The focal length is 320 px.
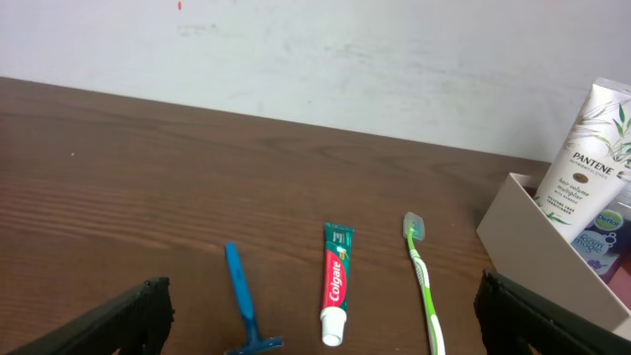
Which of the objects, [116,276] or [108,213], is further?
[108,213]

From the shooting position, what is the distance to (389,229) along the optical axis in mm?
393

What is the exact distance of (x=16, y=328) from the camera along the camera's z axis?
224 millimetres

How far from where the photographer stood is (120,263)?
0.930 ft

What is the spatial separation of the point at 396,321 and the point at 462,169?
37.6 cm

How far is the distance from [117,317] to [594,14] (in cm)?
73.0

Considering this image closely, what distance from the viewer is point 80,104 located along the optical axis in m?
0.520

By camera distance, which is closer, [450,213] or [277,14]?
[450,213]

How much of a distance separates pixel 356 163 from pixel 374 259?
209mm

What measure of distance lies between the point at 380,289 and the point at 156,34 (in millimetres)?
519

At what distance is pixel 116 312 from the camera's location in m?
0.073

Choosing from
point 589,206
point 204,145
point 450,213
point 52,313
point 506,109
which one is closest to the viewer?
point 52,313

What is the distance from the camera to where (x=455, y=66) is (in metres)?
0.559

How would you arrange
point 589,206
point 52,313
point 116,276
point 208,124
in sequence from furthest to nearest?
1. point 208,124
2. point 589,206
3. point 116,276
4. point 52,313

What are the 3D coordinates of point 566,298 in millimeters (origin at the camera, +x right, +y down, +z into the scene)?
(207, 100, 264)

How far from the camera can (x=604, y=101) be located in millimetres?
285

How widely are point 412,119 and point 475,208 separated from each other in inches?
8.60

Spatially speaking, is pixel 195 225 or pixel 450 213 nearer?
pixel 195 225

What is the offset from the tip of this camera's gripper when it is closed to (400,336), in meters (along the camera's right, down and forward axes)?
(0.072, 0.102, 0.178)

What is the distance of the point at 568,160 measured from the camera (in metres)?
0.311

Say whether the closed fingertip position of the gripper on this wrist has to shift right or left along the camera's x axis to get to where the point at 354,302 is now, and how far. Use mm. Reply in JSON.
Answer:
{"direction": "right", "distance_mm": 34}

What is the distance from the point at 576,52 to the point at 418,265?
0.509 metres

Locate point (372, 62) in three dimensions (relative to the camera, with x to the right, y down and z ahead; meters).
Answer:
(0.093, -0.200, 0.553)

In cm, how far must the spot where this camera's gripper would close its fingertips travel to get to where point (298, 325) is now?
19.2

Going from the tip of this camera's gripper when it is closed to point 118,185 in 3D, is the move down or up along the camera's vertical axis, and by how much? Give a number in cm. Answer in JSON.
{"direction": "up", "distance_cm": 2.5}

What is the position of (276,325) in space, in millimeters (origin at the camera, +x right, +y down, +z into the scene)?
(-34, 121, 261)

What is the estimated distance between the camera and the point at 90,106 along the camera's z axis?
1.706 feet
